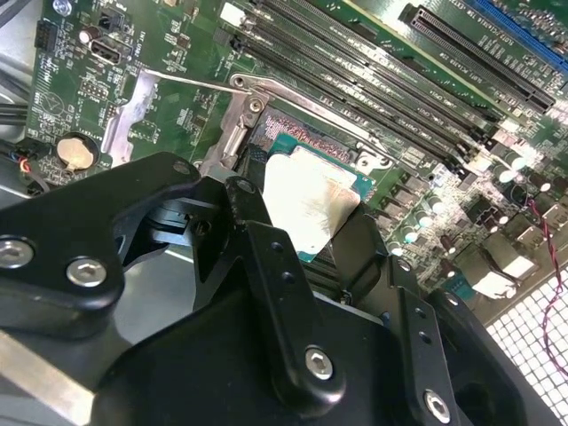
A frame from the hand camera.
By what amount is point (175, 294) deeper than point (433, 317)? From the viewpoint, point (175, 294) is farther than point (433, 317) by approximately 11.9 centimetres.
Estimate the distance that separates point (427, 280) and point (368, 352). The straight-line distance between point (427, 280) and point (368, 352) is 19.9 centimetres.
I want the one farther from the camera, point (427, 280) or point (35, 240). When point (427, 280) and point (35, 240) are compared by camera distance, the farther is point (427, 280).
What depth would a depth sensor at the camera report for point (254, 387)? Point (254, 387) has a depth from the camera of 6.0 centimetres.
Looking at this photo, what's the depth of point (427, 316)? Point (427, 316) sits 9.4 centimetres from the camera.
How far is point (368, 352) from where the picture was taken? Point (368, 352) sits 8.1 centimetres from the camera.
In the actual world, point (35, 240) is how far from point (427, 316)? The distance separating point (35, 240) and point (427, 316) is roughly 9.1 centimetres.
